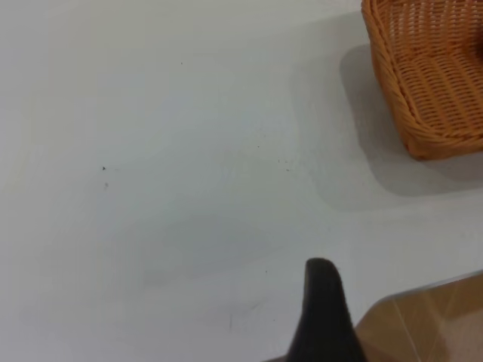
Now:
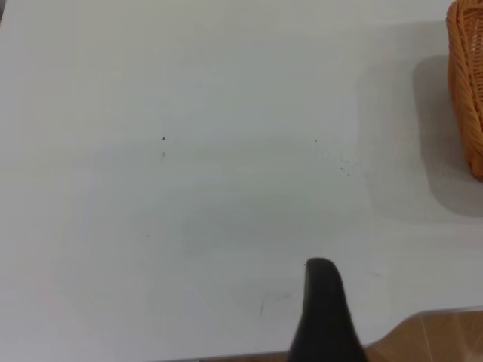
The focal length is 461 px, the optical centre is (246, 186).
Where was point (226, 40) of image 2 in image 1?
[151, 58]
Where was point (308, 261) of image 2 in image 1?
on the gripper
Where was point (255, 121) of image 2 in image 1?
[194, 136]
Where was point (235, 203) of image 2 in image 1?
[187, 221]
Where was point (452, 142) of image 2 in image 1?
[386, 128]
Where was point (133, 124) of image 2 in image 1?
[67, 158]
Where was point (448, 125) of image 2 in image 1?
[380, 112]
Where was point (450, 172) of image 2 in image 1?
[389, 157]
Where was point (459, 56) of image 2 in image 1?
[379, 44]
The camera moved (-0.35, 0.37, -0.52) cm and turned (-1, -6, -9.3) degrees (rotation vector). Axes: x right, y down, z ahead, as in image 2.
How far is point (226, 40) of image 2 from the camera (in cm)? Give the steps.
In image 1: (151, 58)
Lens distortion: small
With the camera's turn undone = (151, 58) rotated by (1, 6, 9.3) degrees = (222, 41)
Shift in x = 222 - 226 = -4 px, too small to triangulate
Depth by eye ~ 55.8 cm
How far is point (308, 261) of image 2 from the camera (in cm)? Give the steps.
In image 1: it moves with the camera, so can't triangulate
Depth by eye ~ 40.8 cm
